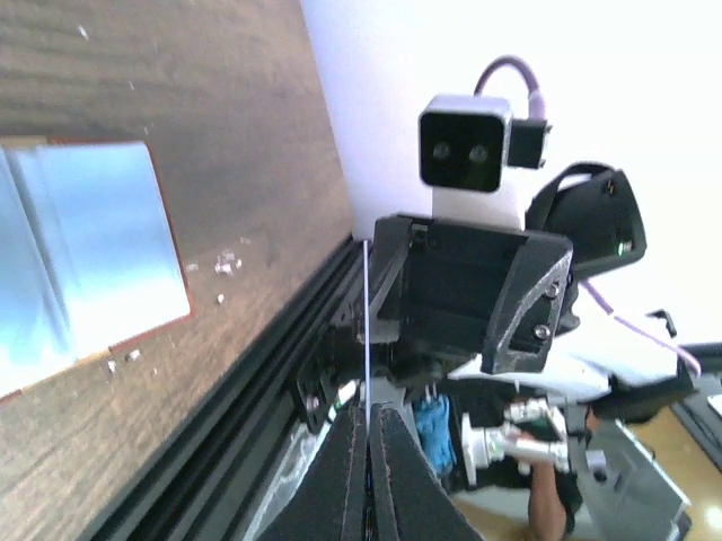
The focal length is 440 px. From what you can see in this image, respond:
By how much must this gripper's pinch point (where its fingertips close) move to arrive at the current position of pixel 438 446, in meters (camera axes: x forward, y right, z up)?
(0.809, 0.148, -0.319)

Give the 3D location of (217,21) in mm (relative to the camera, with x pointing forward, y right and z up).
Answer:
(385, -130, 222)

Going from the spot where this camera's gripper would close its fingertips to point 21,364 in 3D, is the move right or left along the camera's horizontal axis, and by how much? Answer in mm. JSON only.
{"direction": "left", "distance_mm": 136}

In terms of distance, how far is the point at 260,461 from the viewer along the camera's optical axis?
13.34 inches

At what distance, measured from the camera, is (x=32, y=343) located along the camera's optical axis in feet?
0.580

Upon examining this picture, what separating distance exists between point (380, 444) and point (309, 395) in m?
0.361

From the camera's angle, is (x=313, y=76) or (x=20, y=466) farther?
(x=313, y=76)

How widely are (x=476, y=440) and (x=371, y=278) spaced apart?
1.334 meters

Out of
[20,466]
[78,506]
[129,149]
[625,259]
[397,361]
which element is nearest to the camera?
[20,466]

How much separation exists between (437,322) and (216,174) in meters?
0.216

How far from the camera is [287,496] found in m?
0.361

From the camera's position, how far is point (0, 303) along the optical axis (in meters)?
0.168

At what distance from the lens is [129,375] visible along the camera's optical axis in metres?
0.237

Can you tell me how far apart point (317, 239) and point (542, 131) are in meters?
0.357

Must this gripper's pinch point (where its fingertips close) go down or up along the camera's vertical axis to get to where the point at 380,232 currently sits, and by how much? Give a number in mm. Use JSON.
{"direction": "up", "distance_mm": 56}

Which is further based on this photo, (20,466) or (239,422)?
(239,422)

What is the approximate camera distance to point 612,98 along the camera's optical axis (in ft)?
2.027

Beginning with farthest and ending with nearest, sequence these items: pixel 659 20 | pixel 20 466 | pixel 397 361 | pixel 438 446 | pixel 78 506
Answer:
pixel 438 446
pixel 659 20
pixel 397 361
pixel 78 506
pixel 20 466

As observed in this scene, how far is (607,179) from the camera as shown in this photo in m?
0.276

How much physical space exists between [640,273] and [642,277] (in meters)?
0.010

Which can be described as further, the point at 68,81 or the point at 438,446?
the point at 438,446

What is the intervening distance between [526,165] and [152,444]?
0.821ft

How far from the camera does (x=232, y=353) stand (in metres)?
0.333

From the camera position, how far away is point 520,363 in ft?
0.630

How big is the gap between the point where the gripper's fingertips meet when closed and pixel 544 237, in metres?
0.150

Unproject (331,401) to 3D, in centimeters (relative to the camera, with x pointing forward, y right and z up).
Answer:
(45.9, -3.6, -13.2)

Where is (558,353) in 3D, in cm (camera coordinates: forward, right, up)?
(45.4, 20.0, -8.2)
